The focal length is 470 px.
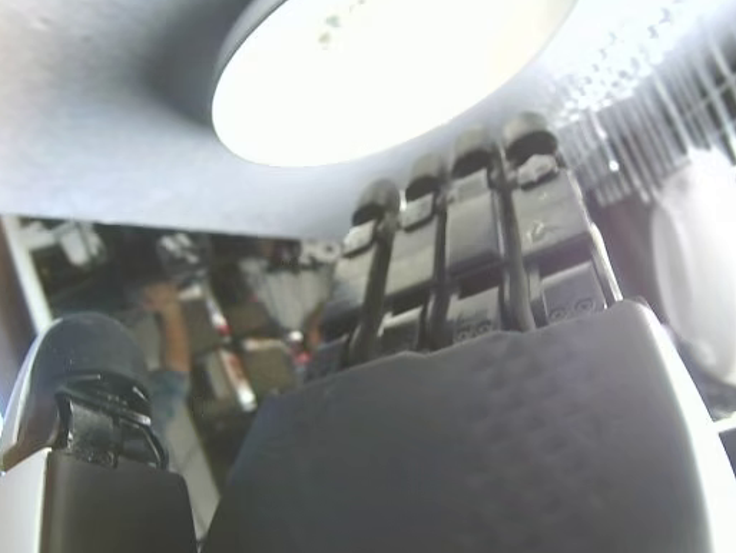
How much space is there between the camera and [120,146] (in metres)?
0.256

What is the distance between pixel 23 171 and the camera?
0.242 m

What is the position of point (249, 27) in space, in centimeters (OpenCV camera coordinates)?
(-4.1, -8.7, 16.7)

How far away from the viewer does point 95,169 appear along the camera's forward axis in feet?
0.880

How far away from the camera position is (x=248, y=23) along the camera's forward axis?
0.548 feet

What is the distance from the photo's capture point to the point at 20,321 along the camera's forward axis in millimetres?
515

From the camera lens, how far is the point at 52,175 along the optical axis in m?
0.256

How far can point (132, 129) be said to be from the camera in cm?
24.5

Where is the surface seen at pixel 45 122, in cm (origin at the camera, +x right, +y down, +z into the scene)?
(-14.3, -6.8, 21.2)

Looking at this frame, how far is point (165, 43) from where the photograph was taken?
19.5cm

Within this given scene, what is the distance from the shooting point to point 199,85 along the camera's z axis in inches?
9.10
